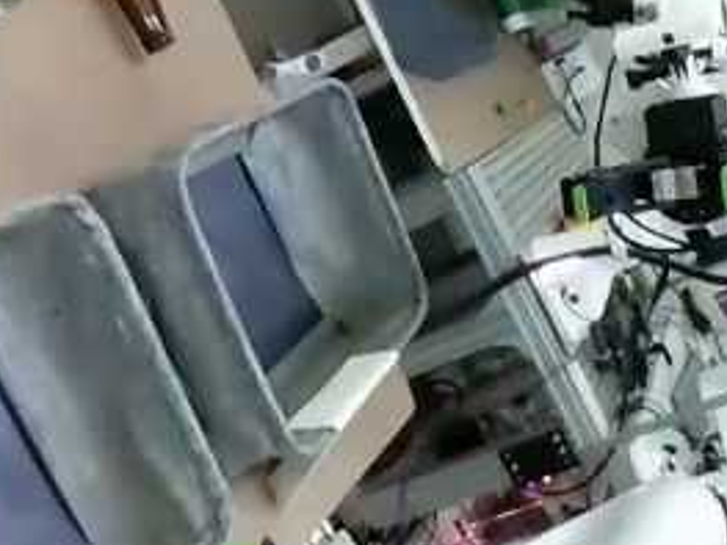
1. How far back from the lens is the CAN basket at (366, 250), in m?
about 0.884m
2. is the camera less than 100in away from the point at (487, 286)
yep
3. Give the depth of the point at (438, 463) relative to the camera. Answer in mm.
about 2182mm
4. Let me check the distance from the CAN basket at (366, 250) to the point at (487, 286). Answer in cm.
about 103.9cm
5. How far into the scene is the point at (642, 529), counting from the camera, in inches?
about 29.0in
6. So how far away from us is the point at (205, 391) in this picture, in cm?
about 65.7cm
